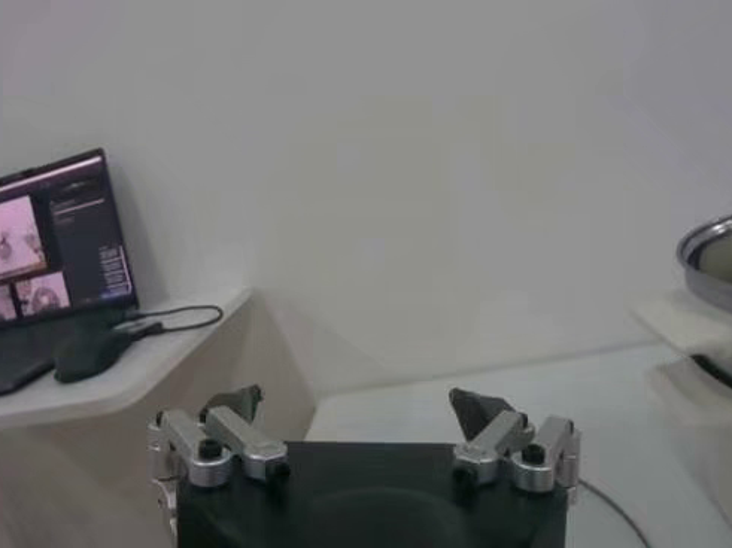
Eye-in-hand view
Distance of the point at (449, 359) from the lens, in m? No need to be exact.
0.75 m.
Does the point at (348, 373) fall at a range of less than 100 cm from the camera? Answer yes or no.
Yes.
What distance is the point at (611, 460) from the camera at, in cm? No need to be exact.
51 cm.
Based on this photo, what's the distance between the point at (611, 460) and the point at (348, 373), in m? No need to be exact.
0.39 m.
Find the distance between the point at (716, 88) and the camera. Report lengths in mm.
619 mm.
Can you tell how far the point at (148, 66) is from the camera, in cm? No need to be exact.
71 cm.
